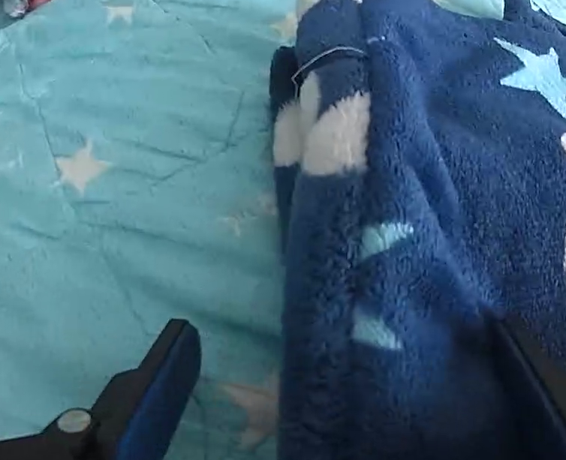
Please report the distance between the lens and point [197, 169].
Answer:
16.6 cm
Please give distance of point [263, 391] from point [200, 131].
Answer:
10.2 cm
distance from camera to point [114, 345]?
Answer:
13.0 cm
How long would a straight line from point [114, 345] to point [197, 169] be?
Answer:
7.0 cm
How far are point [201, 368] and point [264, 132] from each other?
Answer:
9.4 cm
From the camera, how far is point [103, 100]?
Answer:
19.0 cm
